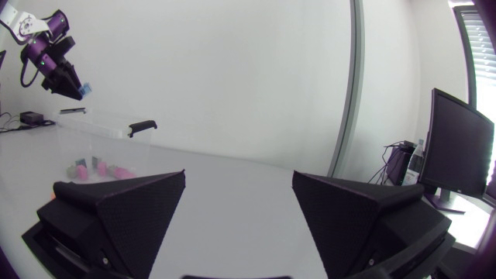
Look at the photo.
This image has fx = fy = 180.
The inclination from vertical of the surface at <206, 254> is 90°.
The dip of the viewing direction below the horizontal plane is 11°.
